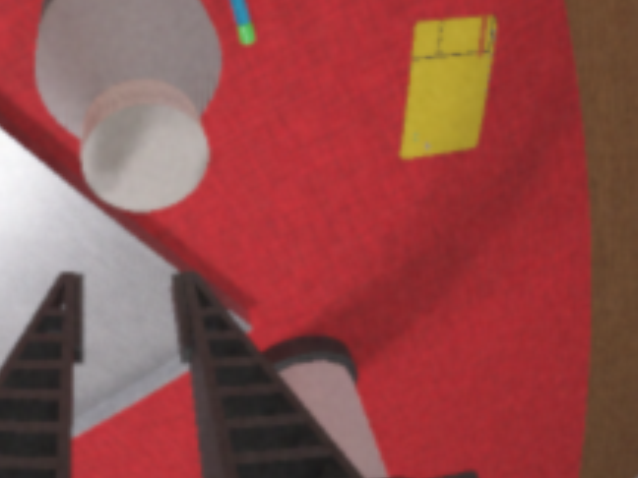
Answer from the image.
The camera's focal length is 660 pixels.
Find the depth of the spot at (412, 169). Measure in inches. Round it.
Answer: Maybe 16 inches.
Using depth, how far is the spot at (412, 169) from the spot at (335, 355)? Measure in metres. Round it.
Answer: I get 0.15 metres.
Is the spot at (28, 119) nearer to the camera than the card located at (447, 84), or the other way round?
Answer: That's the spot at (28, 119).
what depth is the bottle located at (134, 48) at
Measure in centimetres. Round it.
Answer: The bottle located at (134, 48) sits about 16 centimetres away.
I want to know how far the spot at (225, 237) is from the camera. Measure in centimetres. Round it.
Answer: Roughly 40 centimetres from the viewpoint.
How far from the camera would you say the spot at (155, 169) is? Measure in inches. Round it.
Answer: The spot at (155, 169) sits about 6 inches away.
